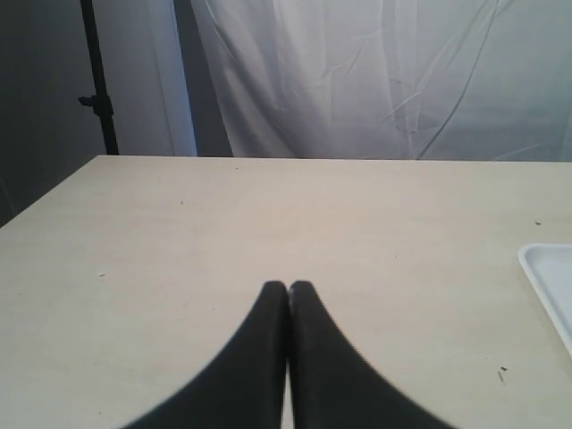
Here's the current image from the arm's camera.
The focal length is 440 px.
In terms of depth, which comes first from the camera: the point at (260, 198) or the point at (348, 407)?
The point at (348, 407)
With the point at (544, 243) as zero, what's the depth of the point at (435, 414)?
-17.1 cm
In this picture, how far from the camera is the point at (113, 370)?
34.3 cm
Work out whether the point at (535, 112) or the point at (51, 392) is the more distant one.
The point at (535, 112)
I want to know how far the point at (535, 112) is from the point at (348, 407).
81.3 cm
